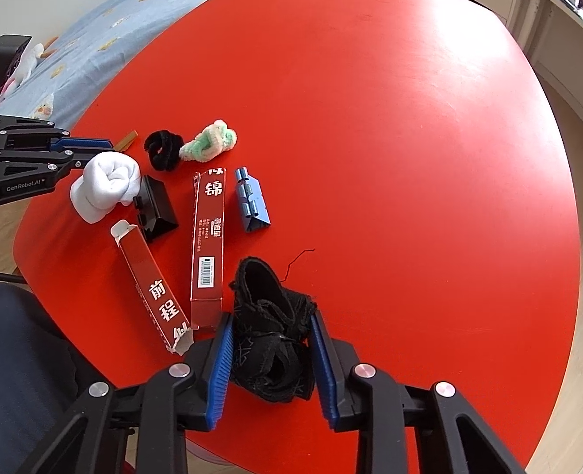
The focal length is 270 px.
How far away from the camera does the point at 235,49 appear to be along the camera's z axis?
23.6 centimetres

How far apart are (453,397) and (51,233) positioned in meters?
0.300

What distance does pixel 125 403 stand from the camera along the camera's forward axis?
60 millimetres

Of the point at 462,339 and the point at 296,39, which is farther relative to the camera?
the point at 296,39

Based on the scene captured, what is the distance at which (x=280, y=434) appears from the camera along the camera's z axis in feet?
0.368

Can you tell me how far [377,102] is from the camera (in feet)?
0.604

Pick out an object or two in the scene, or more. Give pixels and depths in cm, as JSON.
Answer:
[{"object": "long red box", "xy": [208, 249], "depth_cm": 13.8}]

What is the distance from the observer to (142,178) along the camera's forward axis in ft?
0.523

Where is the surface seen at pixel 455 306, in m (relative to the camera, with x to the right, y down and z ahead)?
(0.091, 0.036, 0.127)

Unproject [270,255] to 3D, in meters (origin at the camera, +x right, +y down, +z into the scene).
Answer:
(-0.011, 0.010, 0.149)

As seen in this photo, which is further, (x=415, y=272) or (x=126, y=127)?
(x=126, y=127)

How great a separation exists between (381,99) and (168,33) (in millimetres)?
334

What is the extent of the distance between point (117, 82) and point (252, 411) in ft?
1.236

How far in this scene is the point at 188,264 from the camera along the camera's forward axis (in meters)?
0.152

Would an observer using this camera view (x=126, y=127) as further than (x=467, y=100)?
Yes

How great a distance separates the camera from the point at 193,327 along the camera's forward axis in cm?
12.3

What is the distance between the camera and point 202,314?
126 millimetres

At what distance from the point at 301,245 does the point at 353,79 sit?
151 millimetres
